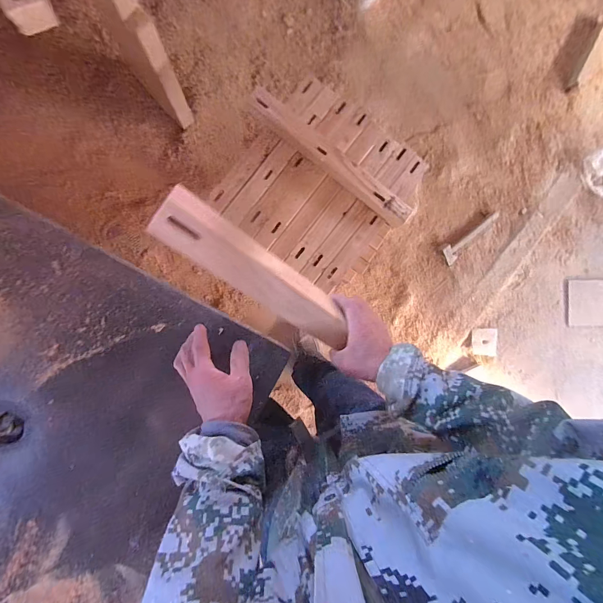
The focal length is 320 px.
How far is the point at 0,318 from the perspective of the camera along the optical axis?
1.664 feet

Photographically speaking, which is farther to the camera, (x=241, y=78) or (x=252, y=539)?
(x=241, y=78)

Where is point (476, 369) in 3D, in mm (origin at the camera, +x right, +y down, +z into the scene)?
(832, 321, 1520)

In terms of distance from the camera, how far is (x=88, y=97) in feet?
3.981

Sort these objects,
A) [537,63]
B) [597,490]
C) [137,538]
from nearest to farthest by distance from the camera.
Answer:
[597,490]
[137,538]
[537,63]

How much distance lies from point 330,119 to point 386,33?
862 mm

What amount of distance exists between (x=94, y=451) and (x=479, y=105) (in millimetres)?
1822

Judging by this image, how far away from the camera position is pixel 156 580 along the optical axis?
332mm

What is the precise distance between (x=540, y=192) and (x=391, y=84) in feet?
2.755

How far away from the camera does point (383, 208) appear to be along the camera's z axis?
32.42 inches

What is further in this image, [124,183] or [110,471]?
[124,183]

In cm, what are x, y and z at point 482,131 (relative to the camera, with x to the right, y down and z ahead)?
(80.6, -75.8, 142.1)

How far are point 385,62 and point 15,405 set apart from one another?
1.684 metres

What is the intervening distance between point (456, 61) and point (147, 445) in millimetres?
1823

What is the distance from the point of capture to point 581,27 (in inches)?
56.39

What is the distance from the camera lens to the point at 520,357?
5.058ft

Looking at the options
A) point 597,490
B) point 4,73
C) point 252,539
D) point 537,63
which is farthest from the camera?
point 537,63

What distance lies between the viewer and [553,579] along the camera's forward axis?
0.619 feet

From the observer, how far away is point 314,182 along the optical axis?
86.8 centimetres

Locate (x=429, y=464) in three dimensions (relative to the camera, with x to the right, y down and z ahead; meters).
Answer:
(0.119, 0.152, 0.299)

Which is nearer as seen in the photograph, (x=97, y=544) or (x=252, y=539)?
(x=252, y=539)

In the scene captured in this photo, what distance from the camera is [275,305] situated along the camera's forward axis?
0.451 m

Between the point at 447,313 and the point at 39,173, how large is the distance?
181.6cm
